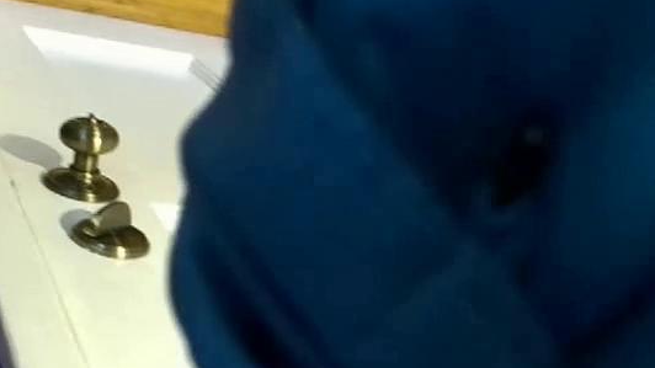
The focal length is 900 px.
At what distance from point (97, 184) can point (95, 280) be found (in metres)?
0.163

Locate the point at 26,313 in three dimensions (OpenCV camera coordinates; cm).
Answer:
(-17.9, 7.6, 51.7)

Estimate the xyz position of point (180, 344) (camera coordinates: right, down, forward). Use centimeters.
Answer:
(-9.6, 10.5, 58.2)

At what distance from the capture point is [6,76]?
1.093 meters

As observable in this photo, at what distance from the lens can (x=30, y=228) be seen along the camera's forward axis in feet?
2.212

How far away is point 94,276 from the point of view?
0.641 metres

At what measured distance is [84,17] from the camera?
1556 millimetres

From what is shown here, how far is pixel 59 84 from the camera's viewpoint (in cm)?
114.4

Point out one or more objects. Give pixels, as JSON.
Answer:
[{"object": "umbrella", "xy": [475, 299]}]

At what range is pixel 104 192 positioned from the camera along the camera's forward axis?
76.6 cm

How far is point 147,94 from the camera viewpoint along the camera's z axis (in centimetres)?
122.9

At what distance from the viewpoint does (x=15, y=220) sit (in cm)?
63.4
